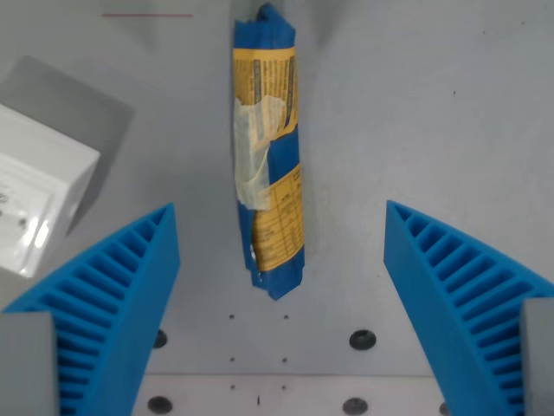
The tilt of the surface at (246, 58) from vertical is 38 degrees.
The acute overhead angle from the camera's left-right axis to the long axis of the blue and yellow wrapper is 86 degrees.
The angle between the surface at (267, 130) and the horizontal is 30 degrees.
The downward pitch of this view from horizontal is 64 degrees.
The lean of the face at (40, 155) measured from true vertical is 2 degrees.
